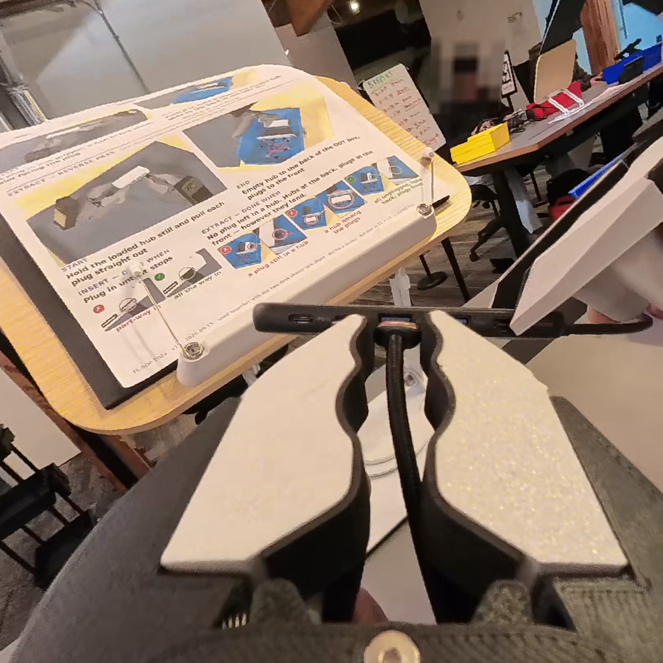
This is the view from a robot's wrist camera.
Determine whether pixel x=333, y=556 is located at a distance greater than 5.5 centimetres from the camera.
yes
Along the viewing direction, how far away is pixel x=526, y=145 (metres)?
2.096
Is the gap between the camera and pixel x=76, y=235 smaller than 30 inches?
yes
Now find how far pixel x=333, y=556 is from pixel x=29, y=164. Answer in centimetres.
41.7
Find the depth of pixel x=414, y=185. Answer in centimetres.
35.6
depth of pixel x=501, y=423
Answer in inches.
3.2
